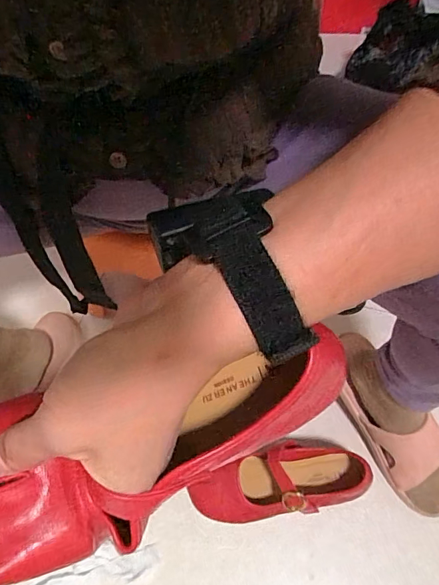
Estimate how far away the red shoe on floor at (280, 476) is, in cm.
58.8
